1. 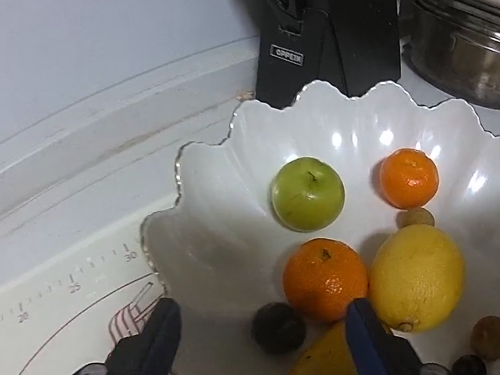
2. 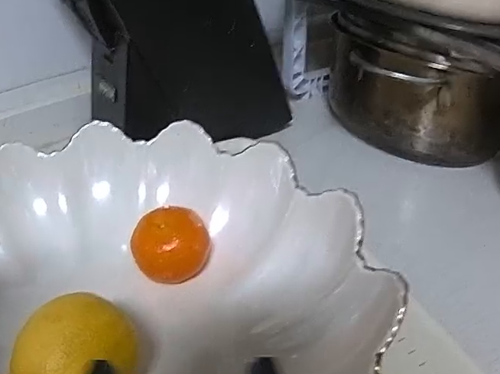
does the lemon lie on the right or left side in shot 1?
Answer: Right.
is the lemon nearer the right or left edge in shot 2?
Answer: Left.
